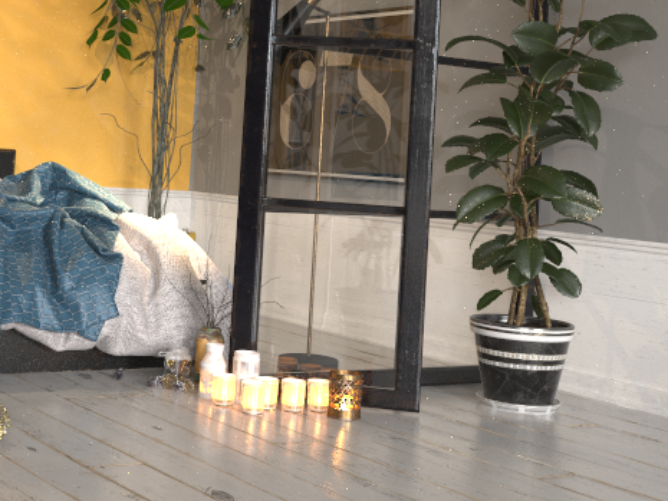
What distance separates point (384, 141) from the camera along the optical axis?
4262mm

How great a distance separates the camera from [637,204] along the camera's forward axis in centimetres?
479

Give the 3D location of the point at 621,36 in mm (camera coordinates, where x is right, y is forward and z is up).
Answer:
(876, 3956, 658)

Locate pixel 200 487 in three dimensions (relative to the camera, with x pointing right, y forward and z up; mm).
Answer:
(-326, 3154, -569)

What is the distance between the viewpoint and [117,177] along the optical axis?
6985 millimetres

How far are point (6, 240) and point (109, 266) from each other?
0.38m

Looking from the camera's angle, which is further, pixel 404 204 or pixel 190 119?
pixel 190 119

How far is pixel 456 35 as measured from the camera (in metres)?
4.85

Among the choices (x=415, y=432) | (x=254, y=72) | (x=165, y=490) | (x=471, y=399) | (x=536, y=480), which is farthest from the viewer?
(x=471, y=399)

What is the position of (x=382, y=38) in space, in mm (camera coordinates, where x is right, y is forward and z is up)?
(166, 4243, 709)

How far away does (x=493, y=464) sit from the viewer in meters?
3.69

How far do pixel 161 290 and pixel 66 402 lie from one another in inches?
27.9

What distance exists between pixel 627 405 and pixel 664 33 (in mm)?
1343

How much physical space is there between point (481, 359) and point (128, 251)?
51.3 inches

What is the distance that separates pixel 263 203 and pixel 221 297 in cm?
65

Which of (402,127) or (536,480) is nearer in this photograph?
(536,480)

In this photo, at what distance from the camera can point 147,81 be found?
23.1 ft

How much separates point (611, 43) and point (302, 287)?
4.36 ft

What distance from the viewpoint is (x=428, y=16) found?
4203 millimetres

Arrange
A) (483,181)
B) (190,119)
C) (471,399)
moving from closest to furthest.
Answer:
(471,399) < (483,181) < (190,119)

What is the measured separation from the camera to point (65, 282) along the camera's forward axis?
14.4 feet

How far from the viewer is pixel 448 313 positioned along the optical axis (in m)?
4.94

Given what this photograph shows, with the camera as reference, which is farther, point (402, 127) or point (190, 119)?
point (190, 119)
